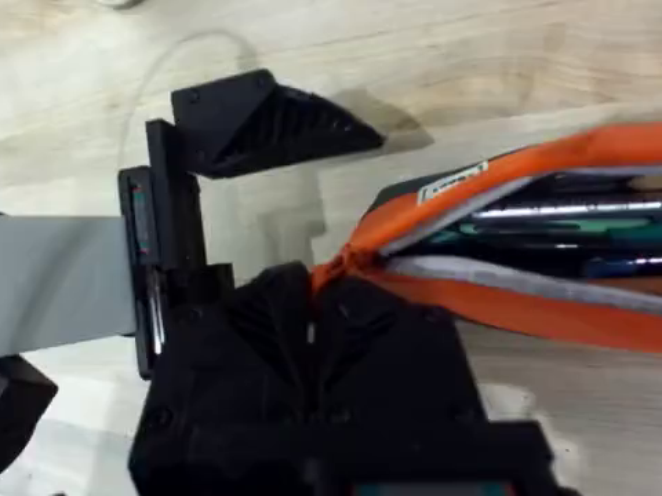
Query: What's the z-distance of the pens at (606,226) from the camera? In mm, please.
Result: Maybe 226 millimetres.
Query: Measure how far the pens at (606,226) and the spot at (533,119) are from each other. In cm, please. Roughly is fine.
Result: roughly 8 centimetres
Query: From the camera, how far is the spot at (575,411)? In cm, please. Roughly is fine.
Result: Roughly 28 centimetres from the viewpoint.
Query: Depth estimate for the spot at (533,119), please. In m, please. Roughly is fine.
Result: About 0.28 metres.
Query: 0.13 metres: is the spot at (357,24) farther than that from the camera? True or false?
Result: true
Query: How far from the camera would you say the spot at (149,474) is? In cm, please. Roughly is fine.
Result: Roughly 10 centimetres.
